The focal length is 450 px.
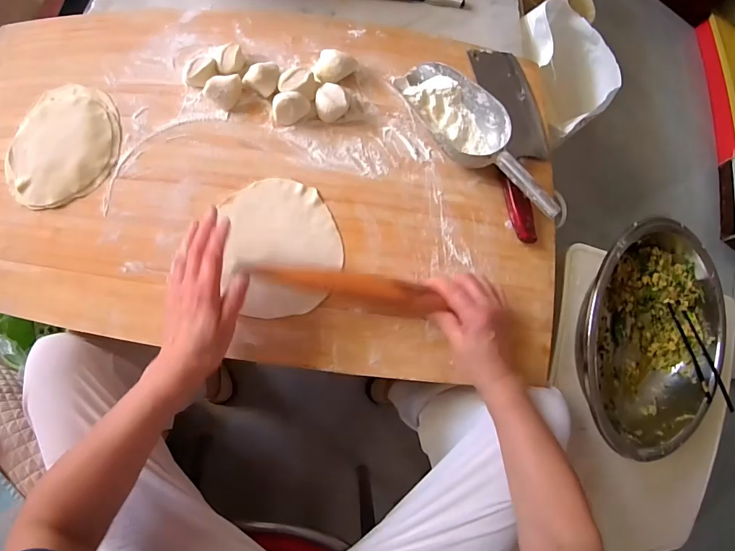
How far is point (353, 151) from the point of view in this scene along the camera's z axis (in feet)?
1.815

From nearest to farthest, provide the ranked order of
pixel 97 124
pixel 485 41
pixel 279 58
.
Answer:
pixel 97 124
pixel 279 58
pixel 485 41

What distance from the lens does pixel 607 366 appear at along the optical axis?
0.615 metres

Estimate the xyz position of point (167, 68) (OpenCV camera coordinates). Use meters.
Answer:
(-0.273, -0.298, 0.533)

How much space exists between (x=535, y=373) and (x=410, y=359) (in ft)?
0.593

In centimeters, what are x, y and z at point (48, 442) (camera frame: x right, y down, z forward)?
(-35.7, 20.0, 38.8)

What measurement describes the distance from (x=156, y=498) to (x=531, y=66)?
80.0 centimetres

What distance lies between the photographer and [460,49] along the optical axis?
24.16 inches

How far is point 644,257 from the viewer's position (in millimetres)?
583

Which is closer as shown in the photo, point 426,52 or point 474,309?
point 474,309

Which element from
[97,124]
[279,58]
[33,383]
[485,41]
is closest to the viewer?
[33,383]

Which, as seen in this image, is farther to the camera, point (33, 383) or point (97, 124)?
point (97, 124)

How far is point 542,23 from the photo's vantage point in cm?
65.6

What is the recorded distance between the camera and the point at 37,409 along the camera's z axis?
1.276 ft

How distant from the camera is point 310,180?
536 mm

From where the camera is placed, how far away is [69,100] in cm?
49.0

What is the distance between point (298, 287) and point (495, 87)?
0.418m

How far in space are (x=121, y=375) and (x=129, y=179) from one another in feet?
0.828

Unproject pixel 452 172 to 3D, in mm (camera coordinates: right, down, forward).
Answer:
(116, -133, 570)

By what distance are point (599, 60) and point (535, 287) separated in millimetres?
485

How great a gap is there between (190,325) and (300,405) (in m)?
0.572

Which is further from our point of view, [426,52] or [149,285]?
[426,52]

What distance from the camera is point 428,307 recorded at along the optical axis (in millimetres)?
492
